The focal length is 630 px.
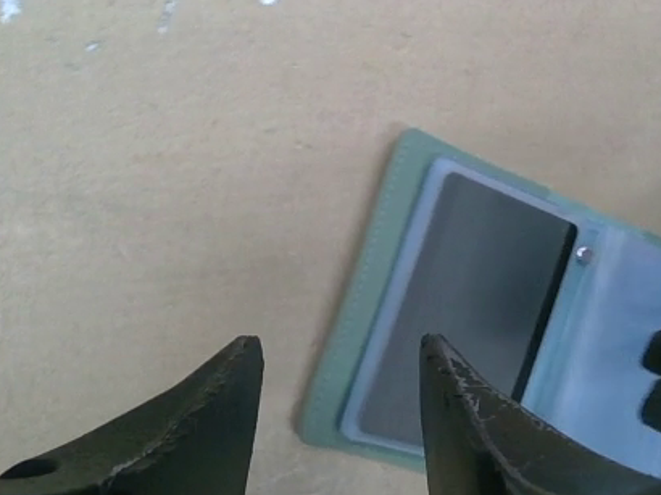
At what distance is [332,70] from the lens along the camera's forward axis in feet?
0.64

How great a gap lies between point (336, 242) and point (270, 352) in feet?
0.13

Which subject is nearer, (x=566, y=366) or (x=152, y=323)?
(x=152, y=323)

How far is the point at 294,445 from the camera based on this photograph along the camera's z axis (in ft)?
0.65

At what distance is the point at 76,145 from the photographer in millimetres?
180

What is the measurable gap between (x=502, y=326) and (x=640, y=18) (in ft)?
0.41

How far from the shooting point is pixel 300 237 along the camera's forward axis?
19.6cm

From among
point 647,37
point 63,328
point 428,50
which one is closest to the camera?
point 63,328

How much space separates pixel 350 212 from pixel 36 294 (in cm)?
9.4

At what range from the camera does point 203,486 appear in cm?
9.2

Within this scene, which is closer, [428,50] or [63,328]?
[63,328]

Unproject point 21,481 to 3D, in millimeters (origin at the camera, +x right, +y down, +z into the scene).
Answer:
(-32, 24, 67)

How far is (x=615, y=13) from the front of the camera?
0.721ft

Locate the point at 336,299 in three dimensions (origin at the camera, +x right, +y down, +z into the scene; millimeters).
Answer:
(2, 16, 200)

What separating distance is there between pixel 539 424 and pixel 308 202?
0.12 metres

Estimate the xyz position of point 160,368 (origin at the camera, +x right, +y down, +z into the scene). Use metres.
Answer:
(-0.050, 0.035, 0.188)

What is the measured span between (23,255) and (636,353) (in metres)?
0.20

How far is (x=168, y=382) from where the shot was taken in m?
0.19

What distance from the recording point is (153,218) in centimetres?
18.6

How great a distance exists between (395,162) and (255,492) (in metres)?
0.11

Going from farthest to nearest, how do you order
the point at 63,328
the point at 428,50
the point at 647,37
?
the point at 647,37 → the point at 428,50 → the point at 63,328

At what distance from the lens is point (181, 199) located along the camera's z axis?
187mm
